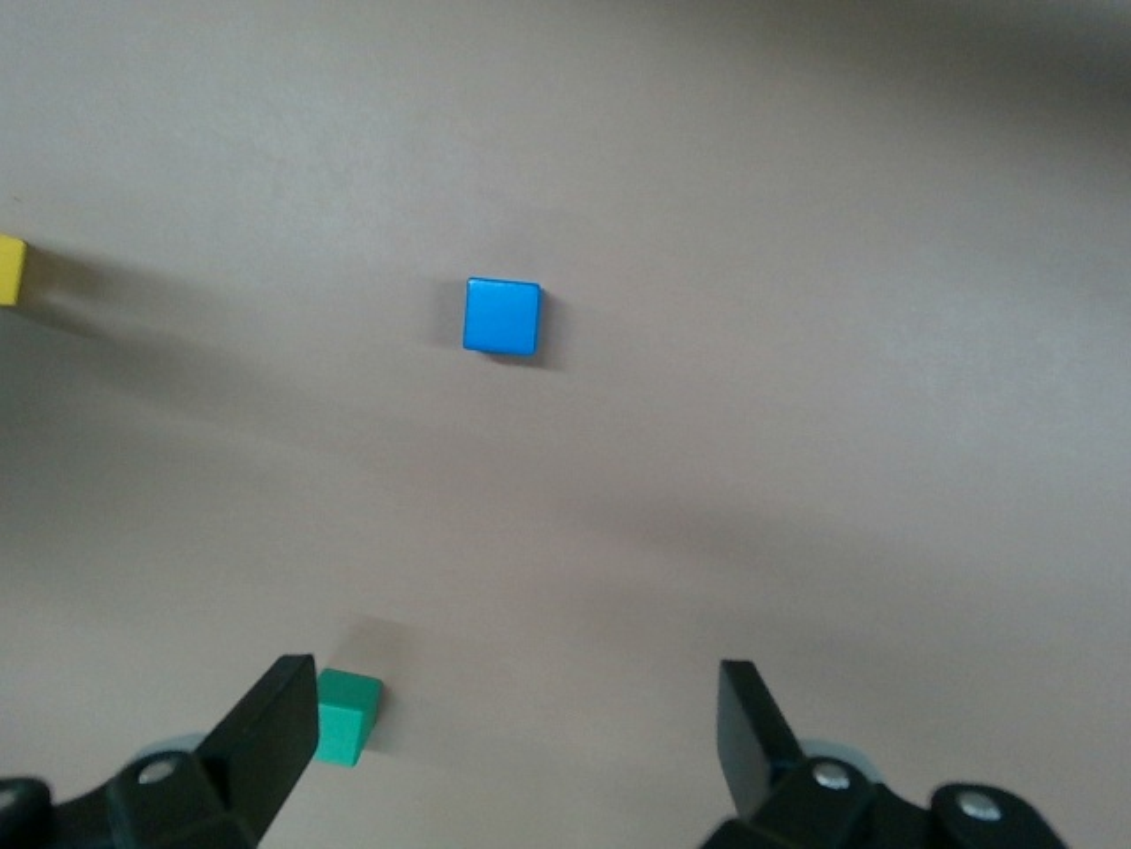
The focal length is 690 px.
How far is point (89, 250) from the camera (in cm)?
51.0
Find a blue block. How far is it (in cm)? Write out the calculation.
Position in the image: (500, 319)
Edge pixels: (466, 314), (538, 320)
Apparent size = √((538 − 466)² + (320 − 314)²) = 72 px
True size ≈ 5.0 cm
Depth = focal length × true size / apparent size = 690 × 5.0 / 72 = 47.9 cm
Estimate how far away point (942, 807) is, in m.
0.097
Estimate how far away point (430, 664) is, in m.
0.565
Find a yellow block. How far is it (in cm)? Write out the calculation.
Position in the image: (13, 248)
Edge pixels: (13, 237), (13, 305)
Apparent size = 305 − 237 = 68 px
True size ≈ 4.9 cm
Depth = focal length × true size / apparent size = 690 × 4.9 / 68 = 49.7 cm
